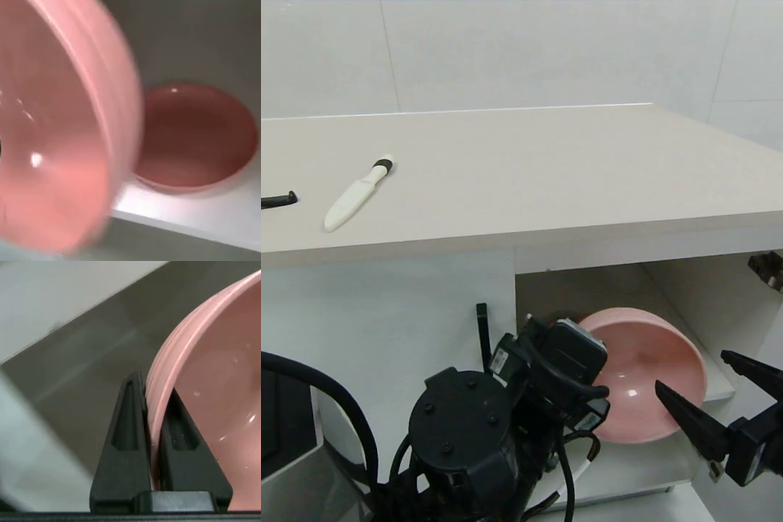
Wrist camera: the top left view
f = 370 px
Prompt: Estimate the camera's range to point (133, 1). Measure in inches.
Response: I'd say 25 in.

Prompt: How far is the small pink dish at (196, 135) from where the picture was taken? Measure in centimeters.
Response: 43 cm, roughly.

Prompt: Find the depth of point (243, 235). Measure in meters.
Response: About 0.35 m from the camera.

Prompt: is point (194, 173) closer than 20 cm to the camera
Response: no

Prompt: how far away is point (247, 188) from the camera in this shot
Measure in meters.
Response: Approximately 0.38 m.

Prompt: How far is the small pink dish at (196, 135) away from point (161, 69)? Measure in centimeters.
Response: It's about 14 cm.

